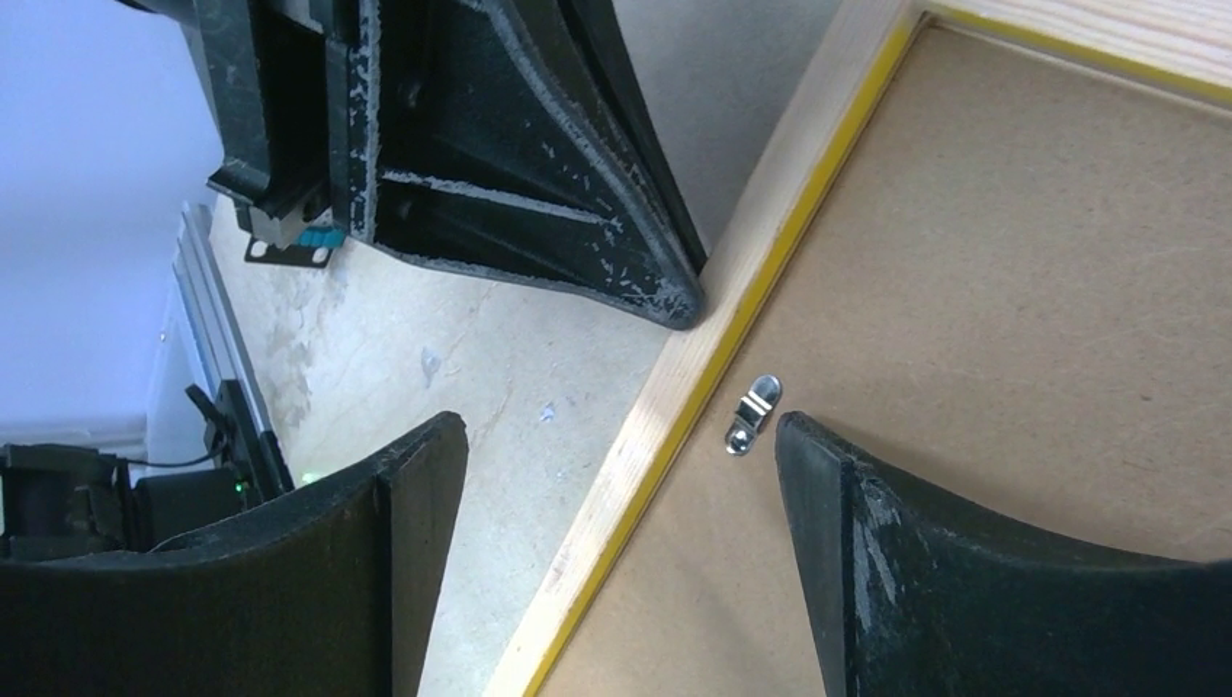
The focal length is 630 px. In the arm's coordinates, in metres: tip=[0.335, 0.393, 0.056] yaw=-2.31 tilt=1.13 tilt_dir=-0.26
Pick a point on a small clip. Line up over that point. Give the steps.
Small clip: pixel (754, 407)
Spot straight below the gripper: (679, 419)
Gap right in the picture ~ 0.018 m
Gap up in the picture ~ 0.004 m
Picture right, in the arm's axes = (cos(yaw), sin(yaw)) = (cos(-2.31), sin(-2.31)) = (-0.674, -0.739)
Picture up, in the arm's axes = (-sin(yaw), cos(yaw)) = (0.739, -0.674)
Move = gap right * picture right + gap up * picture up = 0.018 * (-0.674, -0.739) + 0.004 * (0.739, -0.674) = (-0.009, -0.016) m
New position = tip + move = (0.335, 0.393) + (-0.009, -0.016) = (0.326, 0.377) m
Distance to move = sqrt((-0.009)**2 + (-0.016)**2) = 0.018 m
Lined up before the move (within 0.02 m)? 0.018 < 0.02, so yes
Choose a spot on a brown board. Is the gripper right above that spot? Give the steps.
Brown board: pixel (994, 327)
Spot straight below the gripper: (679, 419)
Gap right in the picture ~ 0.072 m
Gap up in the picture ~ 0.021 m
Picture right, in the arm's axes = (cos(yaw), sin(yaw)) = (cos(-2.31), sin(-2.31)) = (-0.674, -0.739)
Picture up, in the arm's axes = (-sin(yaw), cos(yaw)) = (0.739, -0.674)
Move = gap right * picture right + gap up * picture up = 0.072 * (-0.674, -0.739) + 0.021 * (0.739, -0.674) = (-0.033, -0.067) m
New position = tip + move = (0.335, 0.393) + (-0.033, -0.067) = (0.302, 0.326) m
Distance to move = sqrt((-0.033)**2 + (-0.067)**2) = 0.075 m
Lined up (within 0.02 m)? 0.075 >= 0.02, so no
